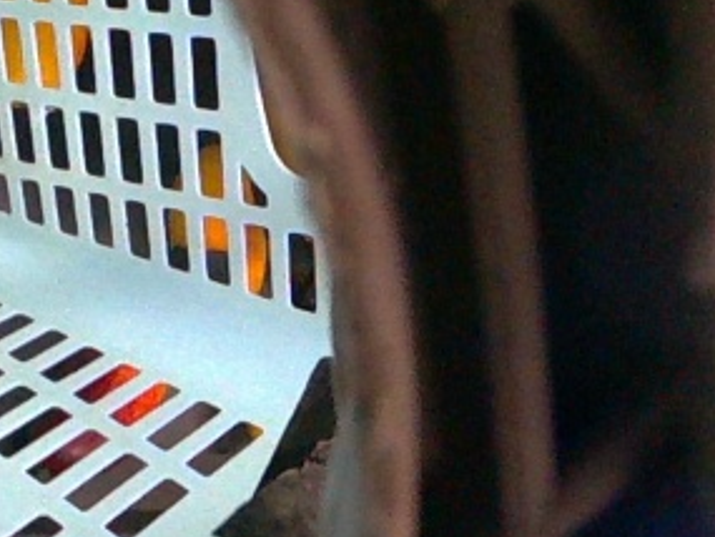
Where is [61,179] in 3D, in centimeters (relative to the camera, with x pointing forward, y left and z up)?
(32.1, 9.7, 2.9)

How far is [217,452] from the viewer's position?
266 mm

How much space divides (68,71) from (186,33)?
1.97 inches

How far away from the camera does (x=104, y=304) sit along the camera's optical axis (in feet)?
1.00

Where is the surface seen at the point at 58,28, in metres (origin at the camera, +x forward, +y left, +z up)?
(0.294, 0.090, 0.073)

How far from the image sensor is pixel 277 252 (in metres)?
0.30

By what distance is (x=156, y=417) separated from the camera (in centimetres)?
27.7

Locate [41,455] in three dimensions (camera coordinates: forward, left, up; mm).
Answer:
(270, 85, -50)

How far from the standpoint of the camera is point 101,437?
27.5 cm

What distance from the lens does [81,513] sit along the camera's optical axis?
0.26m

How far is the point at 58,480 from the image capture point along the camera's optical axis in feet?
0.87

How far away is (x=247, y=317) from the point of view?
29.2cm

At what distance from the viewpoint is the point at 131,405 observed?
281 mm
